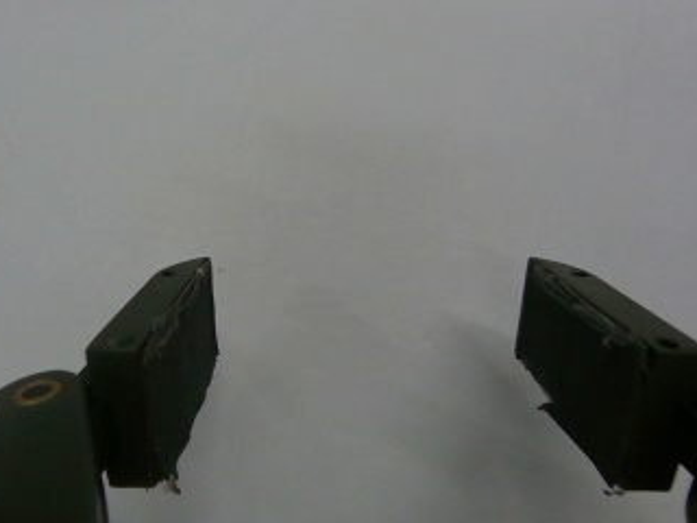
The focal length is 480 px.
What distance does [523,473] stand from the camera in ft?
0.345

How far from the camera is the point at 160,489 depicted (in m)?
0.101

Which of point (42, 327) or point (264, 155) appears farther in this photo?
point (264, 155)

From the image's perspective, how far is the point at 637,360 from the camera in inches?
2.61

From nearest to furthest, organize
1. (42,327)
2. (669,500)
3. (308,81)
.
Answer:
(669,500) → (42,327) → (308,81)

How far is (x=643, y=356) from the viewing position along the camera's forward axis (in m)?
0.066

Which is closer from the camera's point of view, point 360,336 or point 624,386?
point 624,386

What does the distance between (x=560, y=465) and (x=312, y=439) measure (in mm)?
55

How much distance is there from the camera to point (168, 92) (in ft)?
0.522

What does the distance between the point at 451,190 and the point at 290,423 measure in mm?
80

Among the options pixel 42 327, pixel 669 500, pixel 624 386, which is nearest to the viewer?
pixel 624 386

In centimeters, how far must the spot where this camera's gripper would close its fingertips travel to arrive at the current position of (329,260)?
2.0

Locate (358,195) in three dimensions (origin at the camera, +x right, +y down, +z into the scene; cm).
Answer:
(0.3, -2.0, 14.0)

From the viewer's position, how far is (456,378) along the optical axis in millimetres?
115

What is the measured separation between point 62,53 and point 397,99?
0.125 meters

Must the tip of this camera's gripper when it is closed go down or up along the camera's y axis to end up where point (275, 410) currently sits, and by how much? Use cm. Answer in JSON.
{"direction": "down", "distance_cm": 2.9}

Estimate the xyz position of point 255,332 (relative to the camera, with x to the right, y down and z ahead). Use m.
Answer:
(-0.024, 0.018, 0.119)

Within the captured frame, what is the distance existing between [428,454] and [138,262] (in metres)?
0.089

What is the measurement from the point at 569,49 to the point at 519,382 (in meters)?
0.125

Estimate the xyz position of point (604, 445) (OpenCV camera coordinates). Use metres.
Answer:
(0.039, 0.028, 0.073)

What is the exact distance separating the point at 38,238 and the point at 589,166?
0.164 m

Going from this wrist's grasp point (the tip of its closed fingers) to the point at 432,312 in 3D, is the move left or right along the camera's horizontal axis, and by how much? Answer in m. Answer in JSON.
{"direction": "right", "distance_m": 0.018}

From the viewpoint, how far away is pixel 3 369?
0.113 metres

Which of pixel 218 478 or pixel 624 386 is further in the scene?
pixel 218 478

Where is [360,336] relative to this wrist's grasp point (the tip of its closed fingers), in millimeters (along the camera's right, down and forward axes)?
(0, 12, 7)

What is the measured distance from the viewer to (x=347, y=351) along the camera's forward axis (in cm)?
11.7

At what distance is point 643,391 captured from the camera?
0.217ft
